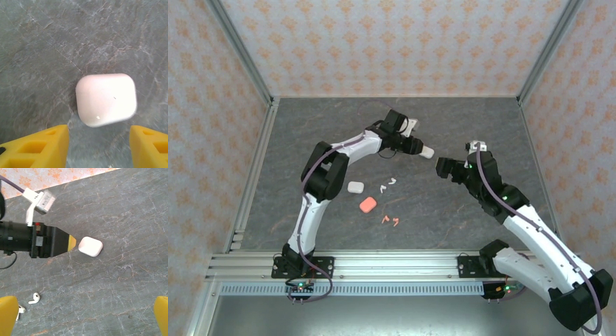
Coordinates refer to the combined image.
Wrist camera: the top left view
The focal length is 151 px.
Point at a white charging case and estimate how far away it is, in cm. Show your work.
Position in the image: (105, 99)
Opposite edges: (103, 74), (109, 123)
Size in the image = sqrt((109 - 103)**2 + (123 - 74)**2) = 49 px
True size ~ 4.4 cm
Depth = focal length * true size / size in the image = 151 * 4.4 / 49 = 13.6 cm
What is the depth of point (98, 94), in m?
0.123
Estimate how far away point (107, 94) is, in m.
0.127
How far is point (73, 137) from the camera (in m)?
0.130
